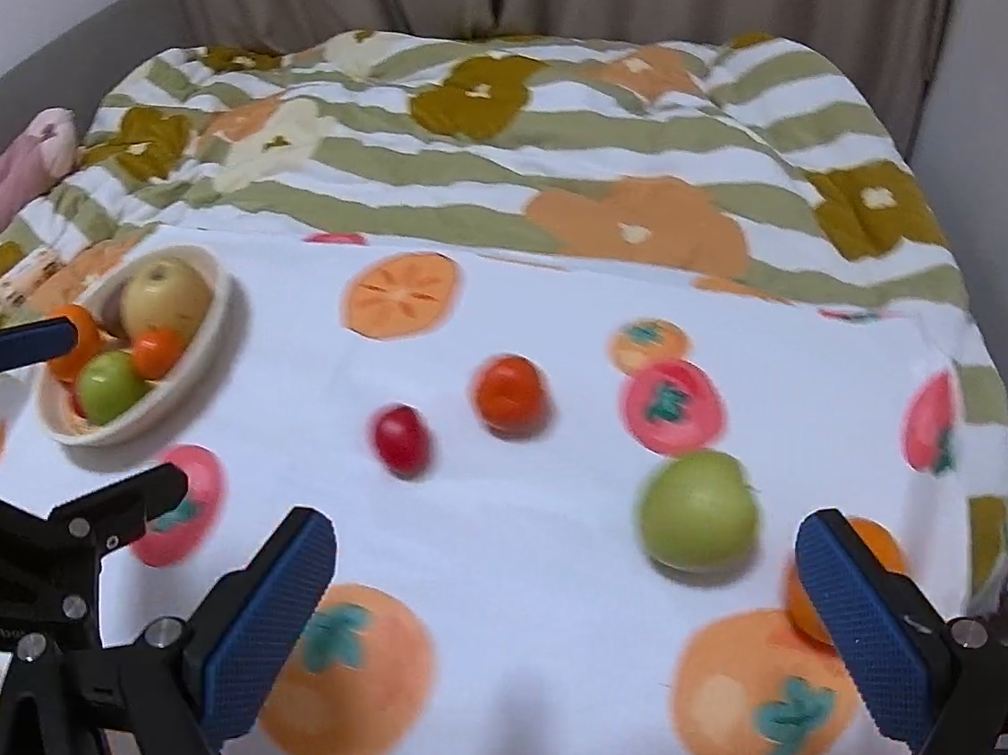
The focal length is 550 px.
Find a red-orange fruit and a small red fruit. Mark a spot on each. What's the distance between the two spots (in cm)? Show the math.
Red-orange fruit: pixel (510, 394), depth ~ 27.4 cm
Small red fruit: pixel (400, 438), depth ~ 26.8 cm
Offset across the image ~ 6.0 cm
Depth offset = 27.4 - 26.8 = 0.6 cm
Straight-line distance = sqrt(offset across the image**2 + depth offset**2) = sqrt(6.0**2 + 0.6**2) = 6.0 cm
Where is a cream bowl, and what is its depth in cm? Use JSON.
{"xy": [201, 356], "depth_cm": 30.3}
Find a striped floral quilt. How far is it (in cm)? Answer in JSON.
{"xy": [559, 159], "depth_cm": 76.8}
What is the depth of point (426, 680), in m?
0.21
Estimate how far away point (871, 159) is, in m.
0.73
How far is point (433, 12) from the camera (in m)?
1.08
